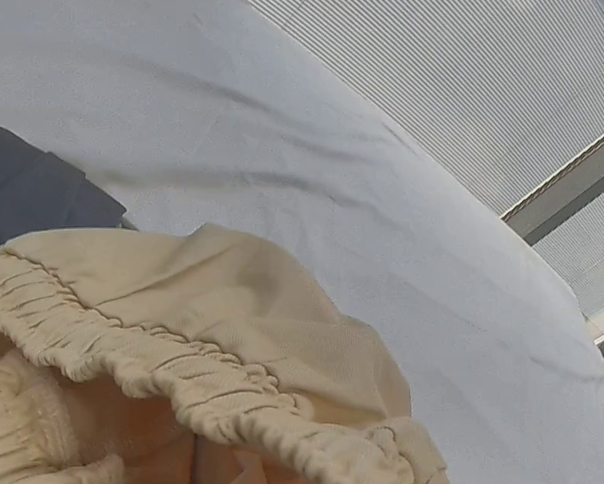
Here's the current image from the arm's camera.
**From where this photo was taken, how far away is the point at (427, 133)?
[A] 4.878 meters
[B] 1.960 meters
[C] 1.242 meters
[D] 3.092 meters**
C

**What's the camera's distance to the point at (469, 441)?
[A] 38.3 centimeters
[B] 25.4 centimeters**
A

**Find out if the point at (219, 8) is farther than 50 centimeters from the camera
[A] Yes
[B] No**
A

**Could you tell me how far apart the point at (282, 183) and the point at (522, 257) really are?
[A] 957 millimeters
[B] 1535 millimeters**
A

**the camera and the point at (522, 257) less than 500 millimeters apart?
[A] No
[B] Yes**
A

